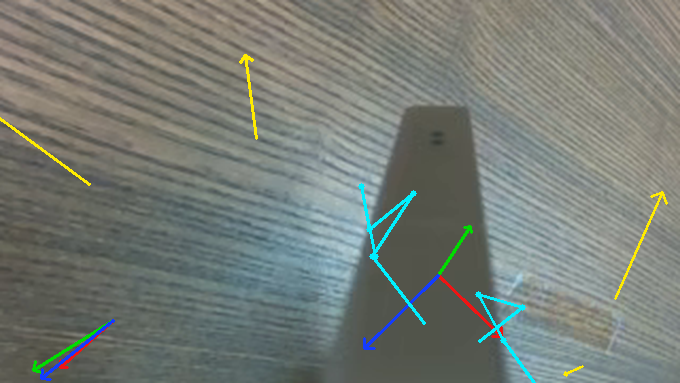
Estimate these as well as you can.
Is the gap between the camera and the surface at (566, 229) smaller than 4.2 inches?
no
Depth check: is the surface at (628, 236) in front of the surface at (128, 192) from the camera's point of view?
no
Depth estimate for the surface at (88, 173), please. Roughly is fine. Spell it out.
six inches
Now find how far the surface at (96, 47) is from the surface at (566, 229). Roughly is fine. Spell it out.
seven inches
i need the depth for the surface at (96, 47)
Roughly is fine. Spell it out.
six inches
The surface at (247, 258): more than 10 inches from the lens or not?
no
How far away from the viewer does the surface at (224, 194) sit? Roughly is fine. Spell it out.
seven inches
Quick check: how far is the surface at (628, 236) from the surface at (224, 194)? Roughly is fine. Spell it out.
eight inches
